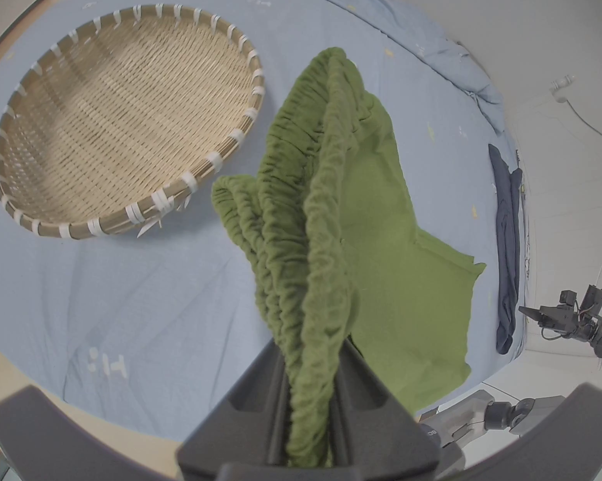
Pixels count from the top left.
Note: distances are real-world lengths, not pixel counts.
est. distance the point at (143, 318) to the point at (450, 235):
50 cm
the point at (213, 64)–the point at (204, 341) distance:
32 cm
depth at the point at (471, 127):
46 cm
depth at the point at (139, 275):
17 cm
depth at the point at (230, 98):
19 cm
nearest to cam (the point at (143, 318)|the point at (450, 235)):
the point at (143, 318)
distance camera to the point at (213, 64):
18 cm
